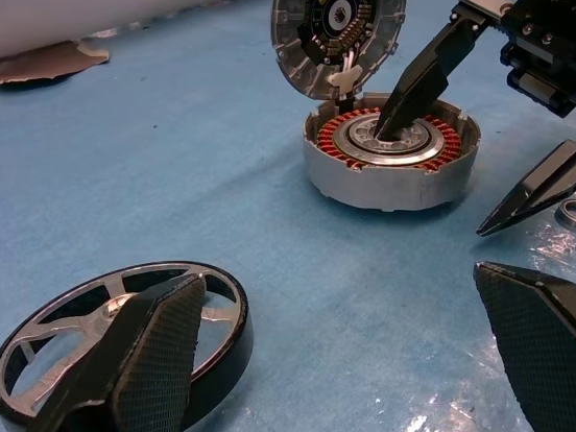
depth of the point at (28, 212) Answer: 0.224 meters, roughly.
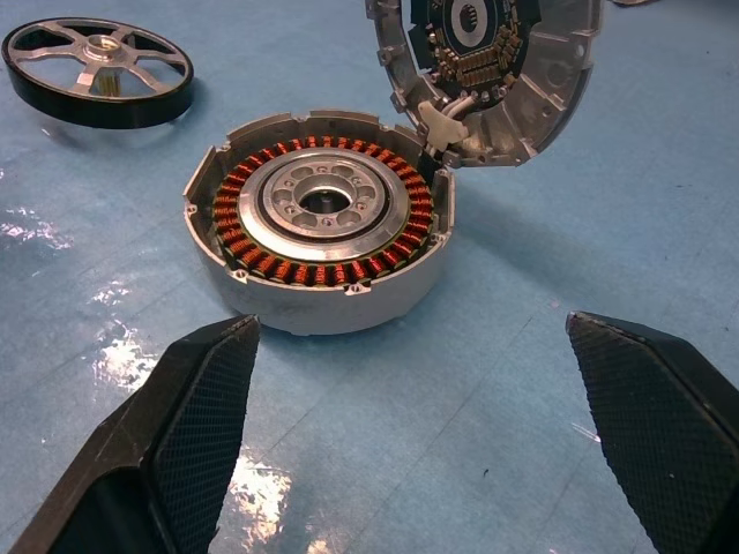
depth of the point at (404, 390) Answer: 0.153 meters, roughly.
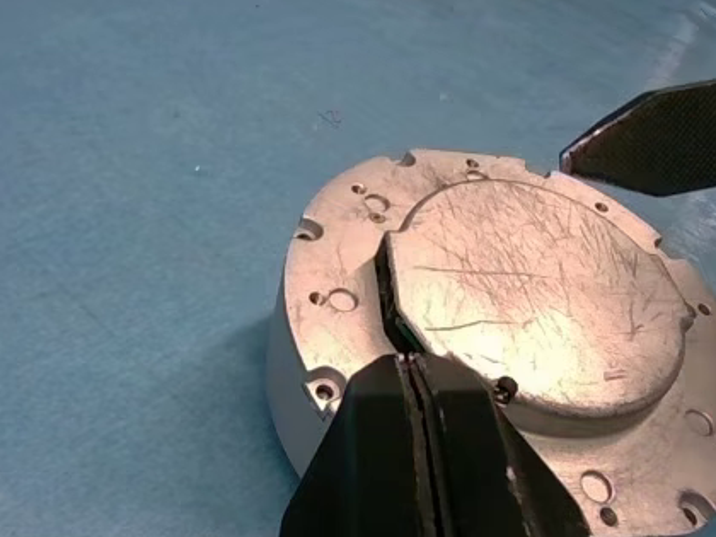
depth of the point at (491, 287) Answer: 0.116 meters, roughly.
